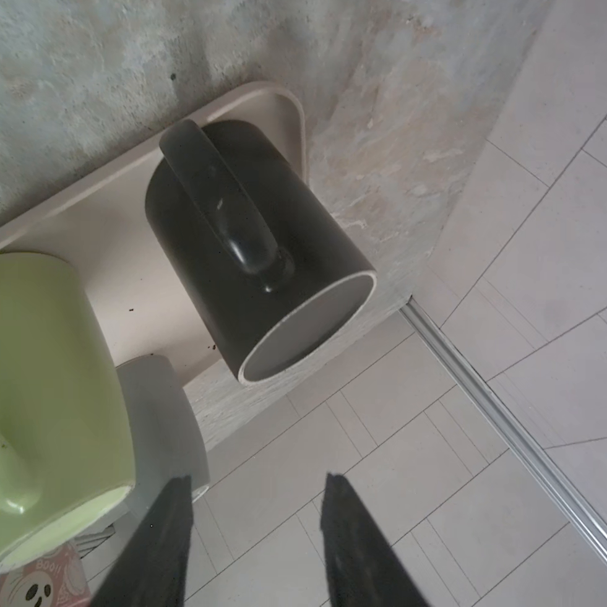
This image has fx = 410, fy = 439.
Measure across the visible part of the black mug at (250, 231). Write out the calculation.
True size ≈ 7.1 cm
Edges: (183, 284), (307, 187)
Size in pixels = sqrt((307 - 183)^2 + (284 - 187)^2) = 157 px
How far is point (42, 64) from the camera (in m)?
0.144
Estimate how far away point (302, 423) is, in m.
0.840
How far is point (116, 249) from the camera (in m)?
0.230
